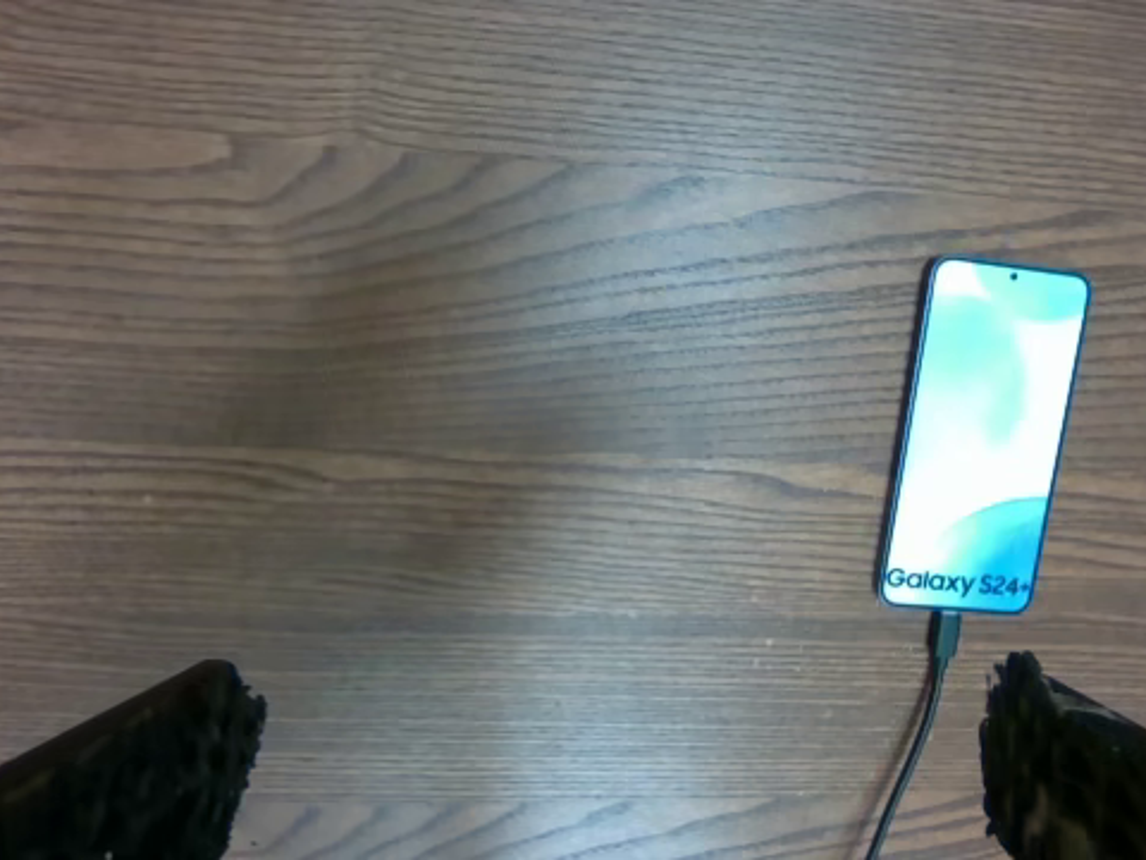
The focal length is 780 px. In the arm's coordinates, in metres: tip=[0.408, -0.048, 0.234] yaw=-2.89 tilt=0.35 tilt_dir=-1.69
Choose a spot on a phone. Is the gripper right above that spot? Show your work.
Phone: at (1006, 311)
Going straight down, the gripper lands at: (553, 438)
Offset right in the image ~ 0.196 m
Offset up in the image ~ 0.055 m
Image right, in the arm's axes = (cos(yaw), sin(yaw)) = (cos(-2.89), sin(-2.89)) = (-0.969, -0.249)
Image up, in the arm's axes = (-sin(yaw), cos(yaw)) = (0.249, -0.969)
Move = offset right * image right + offset up * image up = 0.196 * (-0.969, -0.249) + 0.055 * (0.249, -0.969) = (-0.176, -0.102) m
Target = tip + move = (0.408, -0.048) + (-0.176, -0.102) = (0.232, -0.150) m
Length of the move = sqrt((-0.176)**2 + (-0.102)**2) = 0.203 m
Lined up (within 0.02 m)? 0.203 >= 0.02, so no
